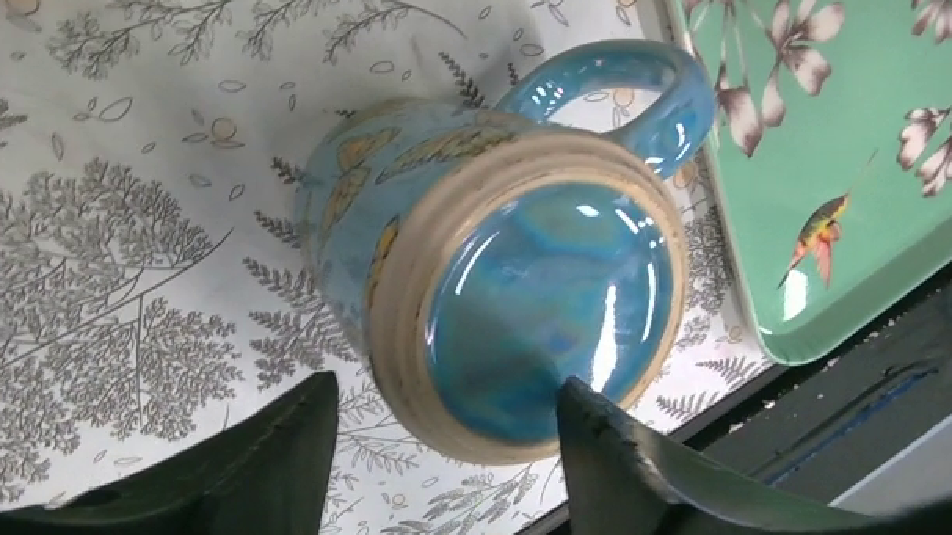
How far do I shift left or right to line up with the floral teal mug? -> 0.4 inches to the right
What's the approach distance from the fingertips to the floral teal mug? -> 0.4 inches
